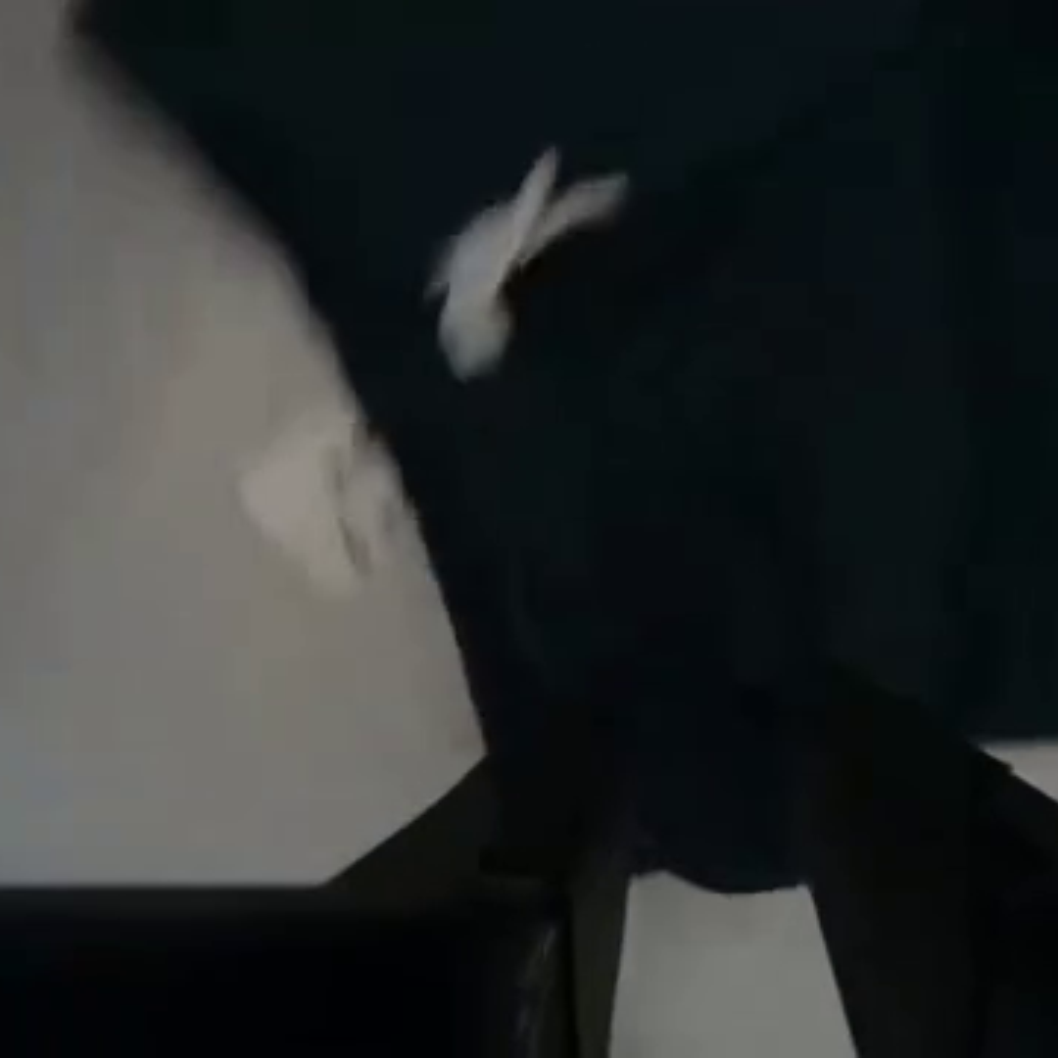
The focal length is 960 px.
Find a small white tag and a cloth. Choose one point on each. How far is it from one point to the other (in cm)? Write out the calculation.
Small white tag: pixel (321, 489), depth ≈ 21.8 cm
Cloth: pixel (1027, 398), depth ≈ 21.2 cm
Offset across the image ≈ 16.1 cm
Depth offset = 21.8 - 21.2 = 0.6 cm
Distance = √(offset across the image² + depth offset²) = √(16.1² + 0.6²) = 16.1 cm
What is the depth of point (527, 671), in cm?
20.6
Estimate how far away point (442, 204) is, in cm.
22.2
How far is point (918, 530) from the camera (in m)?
0.204
